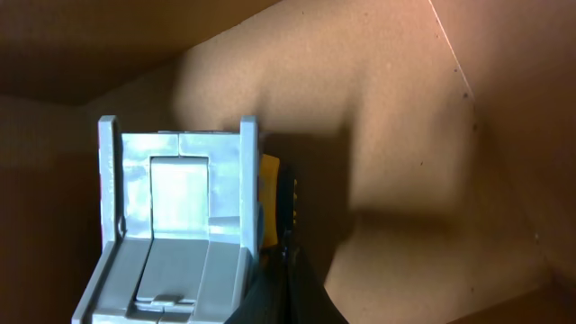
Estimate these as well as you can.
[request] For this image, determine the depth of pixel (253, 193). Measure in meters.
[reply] 0.083 meters
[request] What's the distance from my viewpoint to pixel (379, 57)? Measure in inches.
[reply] 5.5 inches
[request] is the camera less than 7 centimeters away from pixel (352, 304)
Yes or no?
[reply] no
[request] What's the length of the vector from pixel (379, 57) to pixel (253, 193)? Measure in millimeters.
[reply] 97 millimeters
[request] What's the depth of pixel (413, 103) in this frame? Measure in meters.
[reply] 0.139 meters
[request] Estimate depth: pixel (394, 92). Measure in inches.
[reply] 5.5 inches
